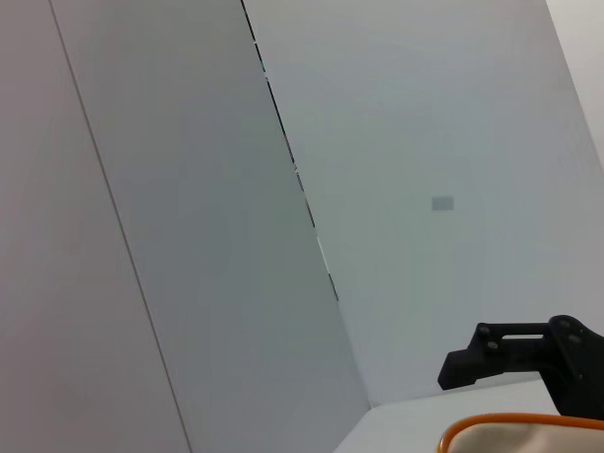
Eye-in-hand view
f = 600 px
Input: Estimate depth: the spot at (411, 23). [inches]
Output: 34.0 in
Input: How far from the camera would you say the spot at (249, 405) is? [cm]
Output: 67.7 cm
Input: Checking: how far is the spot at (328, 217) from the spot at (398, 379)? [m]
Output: 0.271 m
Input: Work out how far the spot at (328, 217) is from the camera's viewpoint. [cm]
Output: 94.3 cm
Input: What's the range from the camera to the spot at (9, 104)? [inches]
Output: 20.7 in
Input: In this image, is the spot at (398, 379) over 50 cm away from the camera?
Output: yep
